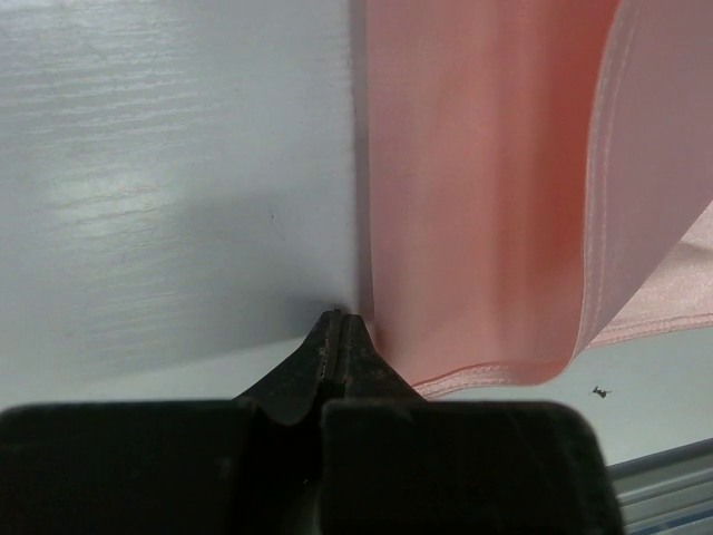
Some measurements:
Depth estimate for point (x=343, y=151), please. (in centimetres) 12.3 cm.
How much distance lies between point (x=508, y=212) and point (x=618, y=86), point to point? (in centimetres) 4.7 cm.
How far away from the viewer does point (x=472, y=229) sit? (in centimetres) 14.1 cm.
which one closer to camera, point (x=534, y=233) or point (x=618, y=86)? Point (x=618, y=86).
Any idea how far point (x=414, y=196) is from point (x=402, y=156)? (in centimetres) 1.3 cm.
